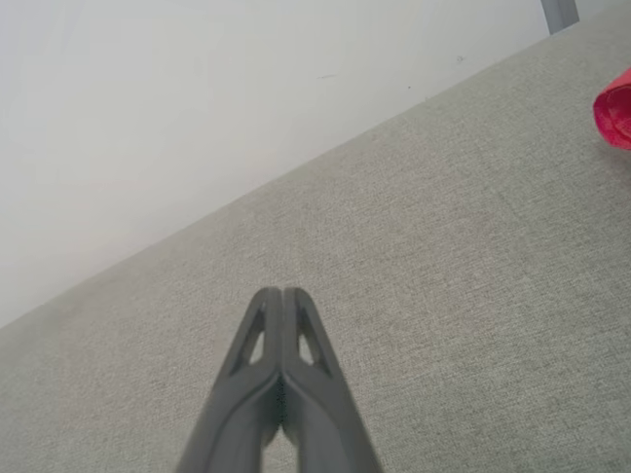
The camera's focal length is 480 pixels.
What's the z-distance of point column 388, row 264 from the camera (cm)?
Along the camera's viewing axis, point column 388, row 264 is 28.2 cm out.
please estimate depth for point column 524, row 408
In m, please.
Point column 524, row 408 appears at a camera distance of 0.194 m.
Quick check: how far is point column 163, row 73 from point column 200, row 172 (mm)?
Taking depth into account, point column 163, row 73 and point column 200, row 172 are 139 mm apart.
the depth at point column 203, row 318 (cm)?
The z-distance from the camera to point column 203, row 318 is 33.3 cm.
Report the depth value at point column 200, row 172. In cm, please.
Point column 200, row 172 lies at roughly 64.4 cm from the camera.
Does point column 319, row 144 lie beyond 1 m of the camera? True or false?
False
